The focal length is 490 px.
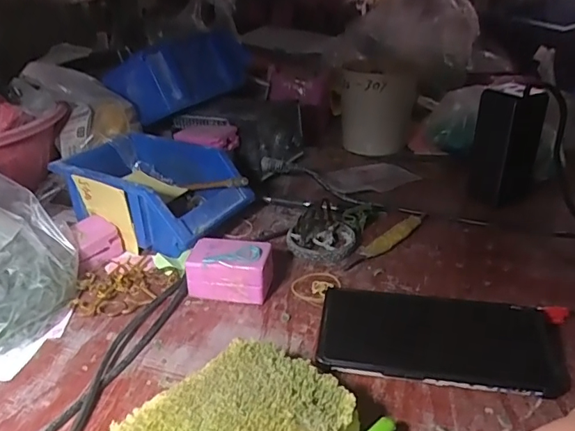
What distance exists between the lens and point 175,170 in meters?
0.57

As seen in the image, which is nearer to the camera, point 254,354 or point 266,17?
point 254,354

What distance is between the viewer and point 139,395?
33.6 centimetres

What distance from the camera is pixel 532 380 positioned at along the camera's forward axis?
32.9 cm

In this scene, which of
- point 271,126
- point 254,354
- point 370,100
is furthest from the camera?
point 370,100

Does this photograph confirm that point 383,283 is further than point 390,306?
Yes

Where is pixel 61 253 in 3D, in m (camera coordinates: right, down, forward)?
(-0.202, 0.034, 0.436)

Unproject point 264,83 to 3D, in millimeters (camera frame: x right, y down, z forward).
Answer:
(-36, -213, 782)

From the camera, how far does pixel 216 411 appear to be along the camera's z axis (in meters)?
0.27

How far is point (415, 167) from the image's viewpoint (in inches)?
26.63

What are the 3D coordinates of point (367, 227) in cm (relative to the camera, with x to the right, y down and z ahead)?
(8.9, 1.4, 54.1)

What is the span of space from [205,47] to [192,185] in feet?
0.70

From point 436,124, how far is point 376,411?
496 millimetres

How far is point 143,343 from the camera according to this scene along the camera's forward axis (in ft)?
1.23

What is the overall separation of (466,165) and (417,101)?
13.9 cm

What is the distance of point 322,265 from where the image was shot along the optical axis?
18.54 inches

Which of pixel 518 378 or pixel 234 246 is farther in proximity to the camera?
pixel 234 246

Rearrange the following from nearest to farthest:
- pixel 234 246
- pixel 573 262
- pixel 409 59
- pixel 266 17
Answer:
pixel 234 246 → pixel 573 262 → pixel 409 59 → pixel 266 17

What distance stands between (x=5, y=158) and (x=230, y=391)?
418 mm

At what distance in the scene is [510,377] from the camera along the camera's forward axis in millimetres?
328

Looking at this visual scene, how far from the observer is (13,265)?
399mm

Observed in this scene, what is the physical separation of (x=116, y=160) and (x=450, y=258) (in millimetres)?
387

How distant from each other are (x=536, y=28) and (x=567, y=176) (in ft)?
2.00
